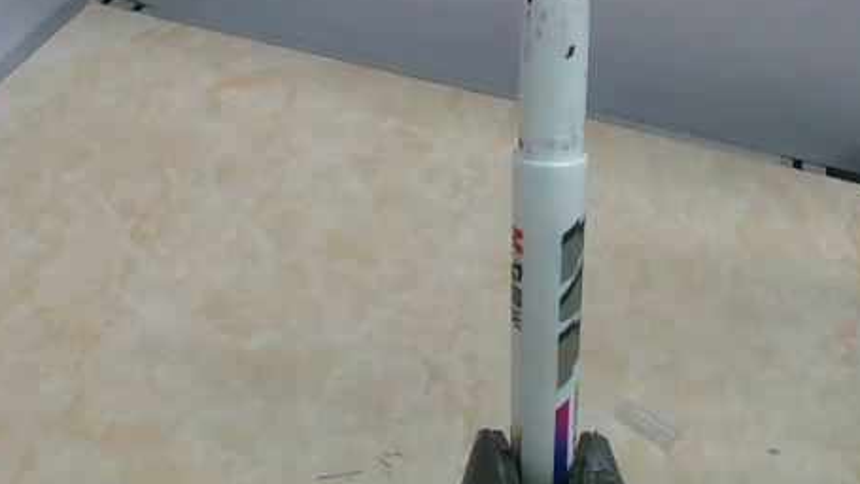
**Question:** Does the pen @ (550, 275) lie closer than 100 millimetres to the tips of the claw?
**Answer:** Yes

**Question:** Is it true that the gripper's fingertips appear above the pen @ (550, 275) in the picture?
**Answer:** No

